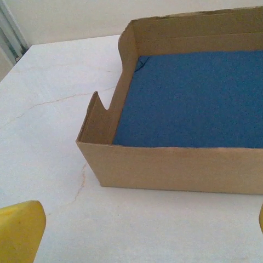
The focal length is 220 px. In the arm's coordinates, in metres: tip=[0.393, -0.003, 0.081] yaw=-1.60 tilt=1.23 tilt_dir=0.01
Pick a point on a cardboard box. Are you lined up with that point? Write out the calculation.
Cardboard box: at (202, 165)
Where the gripper would land, going straight down: (163, 255)
Error right in the image ≈ 0.030 m
Error up in the image ≈ 0.038 m
Image right, in the arm's axes = (cos(yaw), sin(yaw)) = (cos(-1.60), sin(-1.60)) = (-0.029, -1.000)
Image up, in the arm's axes = (-sin(yaw), cos(yaw)) = (1.000, -0.029)
Move = error right × image right + error up × image up = 0.030 × (-0.029, -1.000) + 0.038 × (1.000, -0.029) = (0.037, -0.031) m
New position = tip + move = (0.393, -0.003) + (0.037, -0.031) = (0.430, -0.034) m
Distance to move = √(0.037² + (-0.031)²) = 0.048 m
Lined up (within 0.02 m)? 0.048 ≥ 0.02, so no
